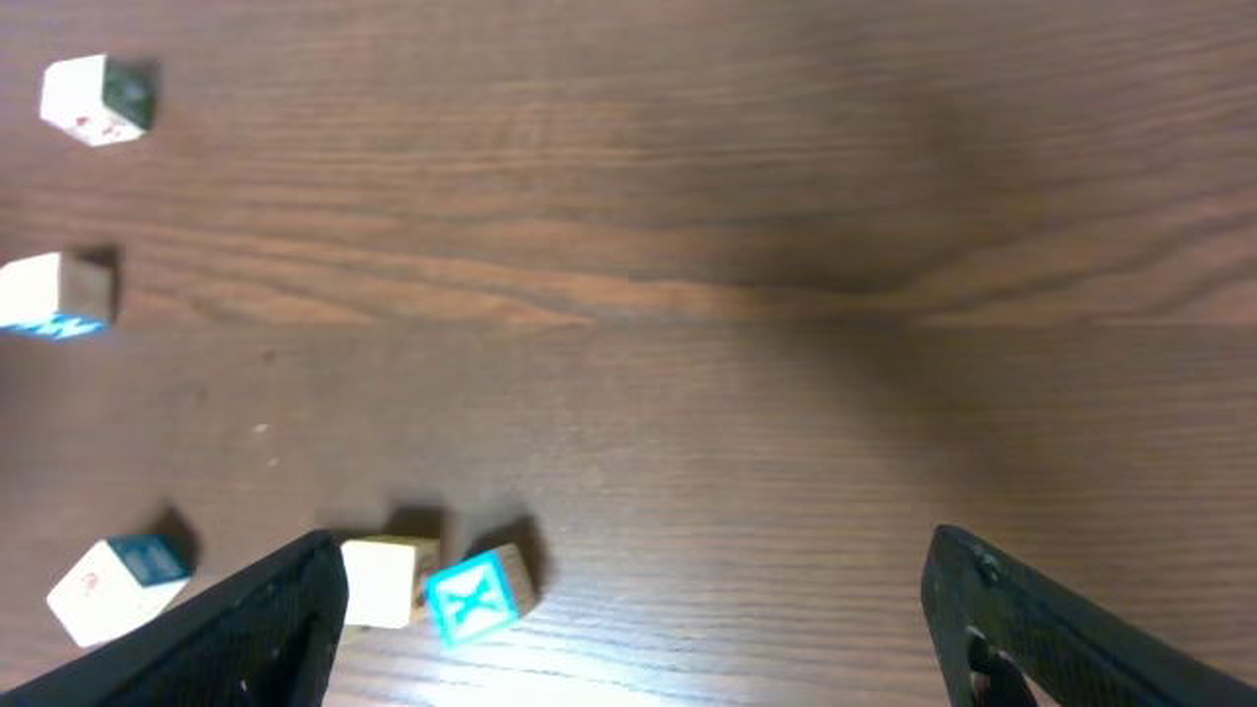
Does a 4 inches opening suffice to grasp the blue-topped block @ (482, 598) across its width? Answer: Yep
